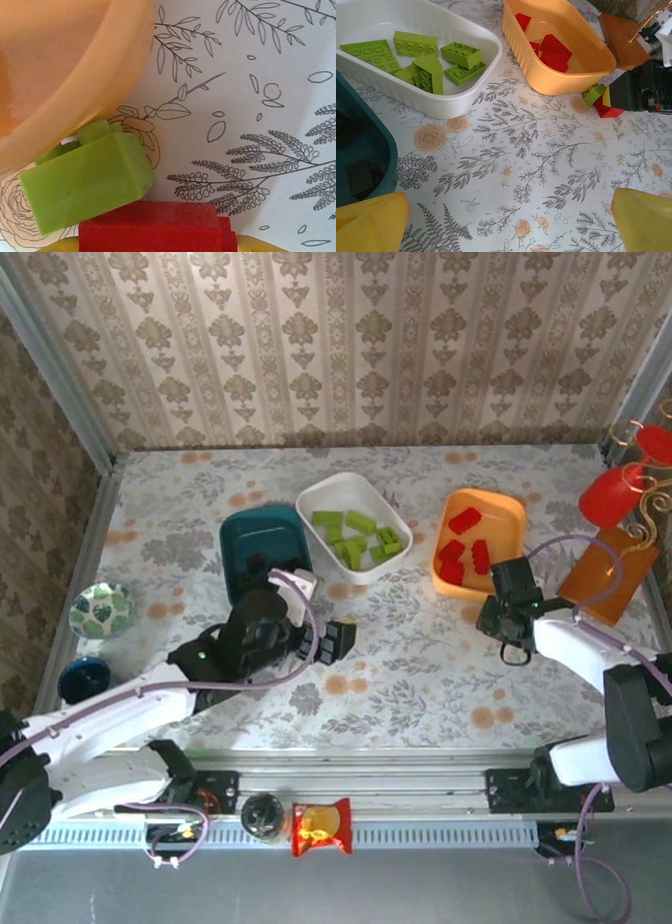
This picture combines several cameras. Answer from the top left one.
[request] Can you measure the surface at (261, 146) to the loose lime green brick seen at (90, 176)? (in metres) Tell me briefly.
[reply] That's roughly 0.060 m.
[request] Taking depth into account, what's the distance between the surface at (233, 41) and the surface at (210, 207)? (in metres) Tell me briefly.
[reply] 0.058 m or so.
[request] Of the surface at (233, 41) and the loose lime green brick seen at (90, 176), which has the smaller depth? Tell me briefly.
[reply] The loose lime green brick seen at (90, 176) is nearer.
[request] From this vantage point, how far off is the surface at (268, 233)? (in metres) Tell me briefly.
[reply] It's roughly 0.110 m from the lens.
